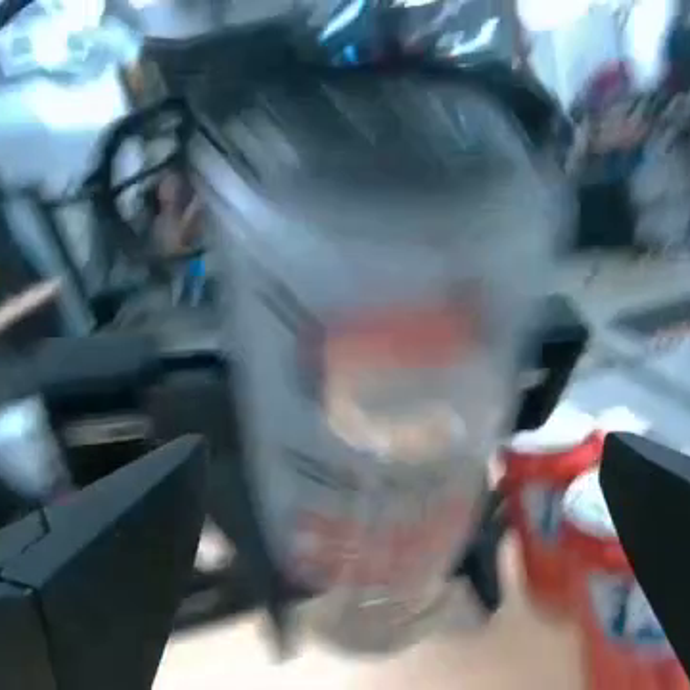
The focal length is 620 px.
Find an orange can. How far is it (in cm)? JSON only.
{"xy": [547, 457], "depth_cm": 35.4}
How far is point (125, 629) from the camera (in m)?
0.076
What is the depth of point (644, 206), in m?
4.730
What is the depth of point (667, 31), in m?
4.401
